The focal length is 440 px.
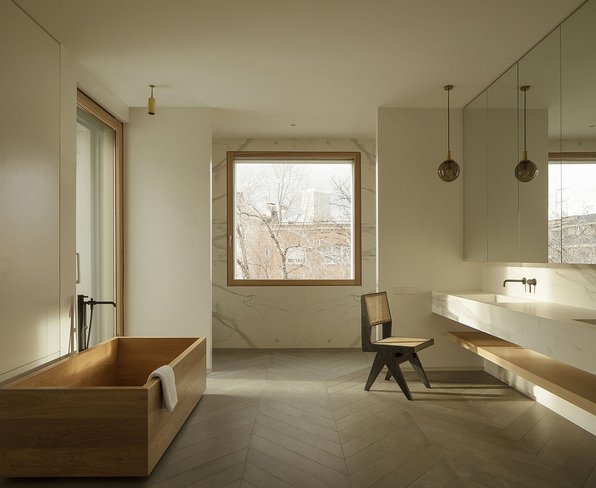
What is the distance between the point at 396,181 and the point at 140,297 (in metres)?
2.81

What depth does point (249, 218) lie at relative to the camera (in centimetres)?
571

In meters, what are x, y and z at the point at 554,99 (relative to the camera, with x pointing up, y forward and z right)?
(0.97, 2.94, 1.72)

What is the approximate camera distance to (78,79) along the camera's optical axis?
336 cm

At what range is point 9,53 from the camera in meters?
2.51

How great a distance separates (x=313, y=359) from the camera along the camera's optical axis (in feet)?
16.2

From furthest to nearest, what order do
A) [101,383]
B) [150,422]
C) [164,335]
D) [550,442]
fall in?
[164,335], [101,383], [550,442], [150,422]

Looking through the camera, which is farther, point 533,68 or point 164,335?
point 164,335

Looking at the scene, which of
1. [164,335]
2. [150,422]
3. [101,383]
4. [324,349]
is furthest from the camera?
[324,349]

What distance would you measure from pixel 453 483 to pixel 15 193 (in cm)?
287

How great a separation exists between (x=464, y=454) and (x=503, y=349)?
1266 mm

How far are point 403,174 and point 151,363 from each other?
9.62 ft

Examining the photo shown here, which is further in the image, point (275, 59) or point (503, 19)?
point (275, 59)

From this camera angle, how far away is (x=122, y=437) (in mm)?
2219

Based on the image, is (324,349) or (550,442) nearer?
(550,442)

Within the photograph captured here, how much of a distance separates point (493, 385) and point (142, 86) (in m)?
4.07

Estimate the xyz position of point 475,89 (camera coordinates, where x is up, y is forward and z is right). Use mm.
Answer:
(1397, 3955, 1607)

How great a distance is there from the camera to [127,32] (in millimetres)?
2928

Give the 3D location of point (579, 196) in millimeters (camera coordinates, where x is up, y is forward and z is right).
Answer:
(298, 2734, 1757)

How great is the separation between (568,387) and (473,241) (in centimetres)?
195

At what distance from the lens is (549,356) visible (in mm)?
2586

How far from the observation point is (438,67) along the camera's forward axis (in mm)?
3479

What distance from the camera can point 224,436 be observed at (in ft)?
9.10
